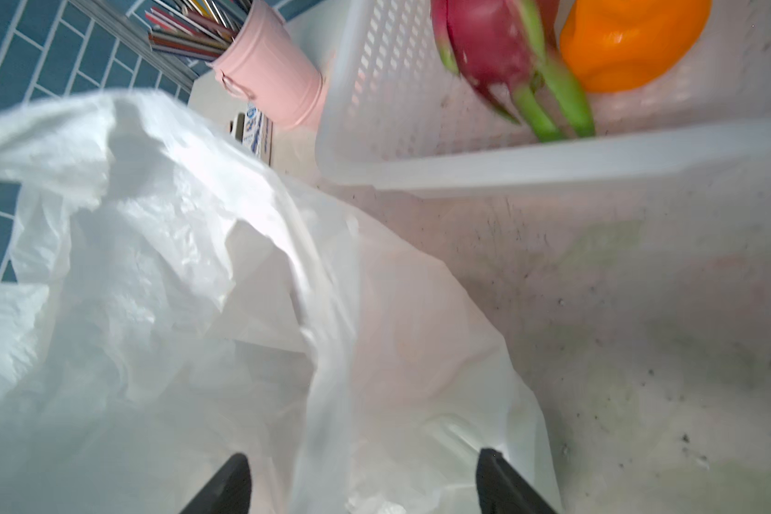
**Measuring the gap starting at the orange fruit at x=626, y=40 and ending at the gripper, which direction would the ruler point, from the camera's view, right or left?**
left

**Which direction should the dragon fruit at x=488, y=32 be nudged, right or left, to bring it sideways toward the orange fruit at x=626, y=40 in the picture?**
right

